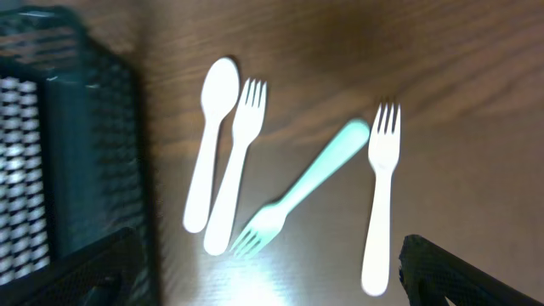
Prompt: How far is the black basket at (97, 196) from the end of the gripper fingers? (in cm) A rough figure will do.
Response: 15 centimetres

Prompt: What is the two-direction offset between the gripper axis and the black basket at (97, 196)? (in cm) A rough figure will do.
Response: left 12 centimetres, down 4 centimetres

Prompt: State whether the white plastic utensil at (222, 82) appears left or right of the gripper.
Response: left

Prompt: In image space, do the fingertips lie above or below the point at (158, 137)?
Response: below

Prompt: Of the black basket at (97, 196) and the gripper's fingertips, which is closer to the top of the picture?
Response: the black basket at (97, 196)

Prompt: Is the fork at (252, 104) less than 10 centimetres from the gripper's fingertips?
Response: no

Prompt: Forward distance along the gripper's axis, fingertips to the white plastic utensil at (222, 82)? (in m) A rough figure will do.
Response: 0.19 metres

